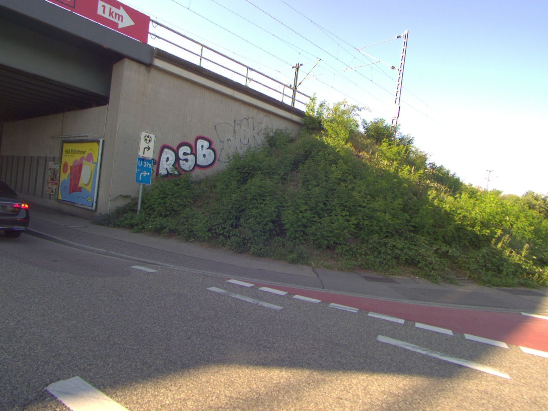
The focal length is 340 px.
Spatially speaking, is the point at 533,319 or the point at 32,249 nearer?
the point at 533,319

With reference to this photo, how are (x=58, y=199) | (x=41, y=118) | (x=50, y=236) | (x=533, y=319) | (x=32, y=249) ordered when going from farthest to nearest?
(x=41, y=118) → (x=58, y=199) → (x=50, y=236) → (x=32, y=249) → (x=533, y=319)

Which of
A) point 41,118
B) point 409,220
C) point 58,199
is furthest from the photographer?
point 41,118

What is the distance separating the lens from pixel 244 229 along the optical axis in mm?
9392

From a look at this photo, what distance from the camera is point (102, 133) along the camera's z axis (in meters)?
13.3

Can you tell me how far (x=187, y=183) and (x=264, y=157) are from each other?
369cm

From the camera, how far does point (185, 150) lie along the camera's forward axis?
577 inches

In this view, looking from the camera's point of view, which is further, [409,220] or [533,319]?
[409,220]

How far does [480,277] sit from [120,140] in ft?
42.1

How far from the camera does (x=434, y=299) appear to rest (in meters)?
7.49

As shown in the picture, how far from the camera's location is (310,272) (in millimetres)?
8710

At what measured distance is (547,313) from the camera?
7492 mm

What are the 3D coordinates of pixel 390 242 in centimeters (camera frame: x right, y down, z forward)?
(359, 110, 1050)

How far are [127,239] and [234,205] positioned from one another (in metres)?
3.42

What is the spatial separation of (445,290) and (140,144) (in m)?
10.6

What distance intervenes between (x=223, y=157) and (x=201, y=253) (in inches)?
301

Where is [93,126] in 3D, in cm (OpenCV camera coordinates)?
(-744, -310, 1381)

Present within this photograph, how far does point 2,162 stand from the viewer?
69.5 feet

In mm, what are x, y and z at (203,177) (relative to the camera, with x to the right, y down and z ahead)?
(-3216, -1207, 15431)

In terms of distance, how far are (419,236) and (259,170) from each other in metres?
6.20

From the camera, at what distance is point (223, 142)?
16.0m

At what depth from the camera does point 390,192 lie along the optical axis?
1193 centimetres

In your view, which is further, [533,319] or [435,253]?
[435,253]
